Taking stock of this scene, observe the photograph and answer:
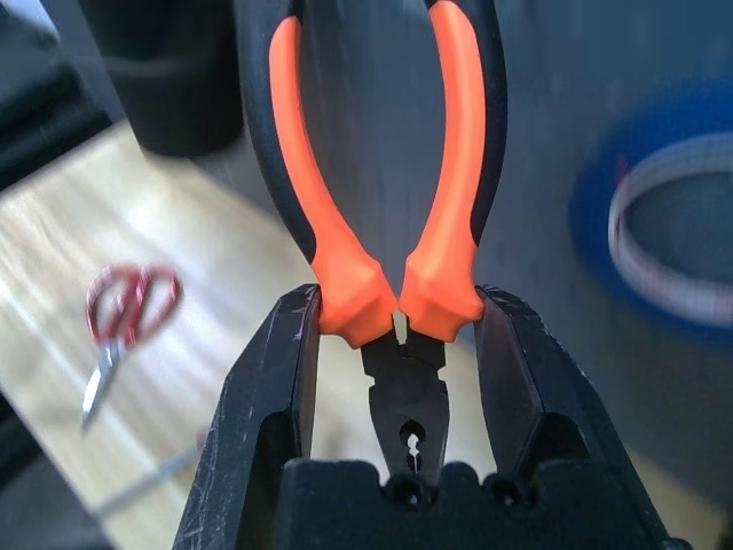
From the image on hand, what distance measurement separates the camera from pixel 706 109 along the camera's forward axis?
0.158 meters

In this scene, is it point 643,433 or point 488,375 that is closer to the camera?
point 488,375

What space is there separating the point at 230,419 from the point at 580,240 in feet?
0.630

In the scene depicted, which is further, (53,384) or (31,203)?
(31,203)

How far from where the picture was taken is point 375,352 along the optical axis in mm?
125

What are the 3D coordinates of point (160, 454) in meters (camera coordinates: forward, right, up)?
(0.374, -0.166, -0.151)

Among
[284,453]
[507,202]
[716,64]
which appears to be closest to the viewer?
[284,453]

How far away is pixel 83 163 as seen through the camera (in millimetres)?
628

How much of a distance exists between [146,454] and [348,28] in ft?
1.170

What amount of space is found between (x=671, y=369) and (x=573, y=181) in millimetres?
126

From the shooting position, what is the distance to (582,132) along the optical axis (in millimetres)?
194

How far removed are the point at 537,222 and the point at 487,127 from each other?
156 millimetres

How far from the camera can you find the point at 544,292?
0.909 feet

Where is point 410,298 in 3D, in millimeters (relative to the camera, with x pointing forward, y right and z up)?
(118, 13, -6)

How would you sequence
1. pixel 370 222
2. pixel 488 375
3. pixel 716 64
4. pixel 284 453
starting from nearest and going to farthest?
pixel 284 453 < pixel 488 375 < pixel 716 64 < pixel 370 222

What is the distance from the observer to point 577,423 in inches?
3.08

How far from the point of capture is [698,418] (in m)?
0.260

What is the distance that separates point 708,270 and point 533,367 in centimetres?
15.2

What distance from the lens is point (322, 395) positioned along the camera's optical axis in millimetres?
400

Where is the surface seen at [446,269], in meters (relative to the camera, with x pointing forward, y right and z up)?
(0.113, 0.021, 0.001)

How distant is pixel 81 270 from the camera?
1.654ft

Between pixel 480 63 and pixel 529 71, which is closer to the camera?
pixel 480 63

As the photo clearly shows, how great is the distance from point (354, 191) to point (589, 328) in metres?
0.187
